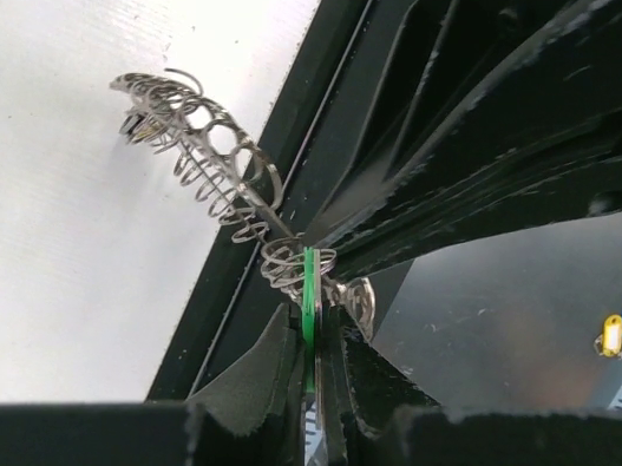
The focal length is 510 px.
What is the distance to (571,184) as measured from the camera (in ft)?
0.335

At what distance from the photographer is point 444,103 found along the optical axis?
0.414ft

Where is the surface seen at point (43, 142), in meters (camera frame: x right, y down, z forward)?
(-0.174, -0.059, 0.337)

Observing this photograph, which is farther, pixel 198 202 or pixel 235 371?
pixel 198 202

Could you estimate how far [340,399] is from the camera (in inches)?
3.08

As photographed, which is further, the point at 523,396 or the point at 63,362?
the point at 523,396

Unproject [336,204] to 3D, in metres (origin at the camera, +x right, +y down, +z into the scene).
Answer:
(0.007, -0.008, 0.145)

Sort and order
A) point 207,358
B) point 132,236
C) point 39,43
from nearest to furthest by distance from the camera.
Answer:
point 39,43 → point 132,236 → point 207,358

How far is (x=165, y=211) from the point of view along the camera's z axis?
37.2 cm

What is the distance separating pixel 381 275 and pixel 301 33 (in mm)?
203

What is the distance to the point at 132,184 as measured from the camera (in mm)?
361

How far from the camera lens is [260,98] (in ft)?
1.215

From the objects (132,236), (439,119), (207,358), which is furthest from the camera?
(207,358)

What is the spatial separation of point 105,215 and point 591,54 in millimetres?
338

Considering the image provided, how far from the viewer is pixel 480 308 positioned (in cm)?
48.1

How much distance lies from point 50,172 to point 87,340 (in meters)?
0.125

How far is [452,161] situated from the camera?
0.355 ft

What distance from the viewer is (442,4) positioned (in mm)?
138

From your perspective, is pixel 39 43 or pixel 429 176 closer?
pixel 429 176

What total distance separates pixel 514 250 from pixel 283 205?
0.745 feet

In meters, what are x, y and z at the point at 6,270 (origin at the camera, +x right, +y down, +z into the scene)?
(-0.207, 0.026, 0.352)

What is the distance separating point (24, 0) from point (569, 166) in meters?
0.334

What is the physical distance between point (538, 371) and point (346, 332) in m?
0.492
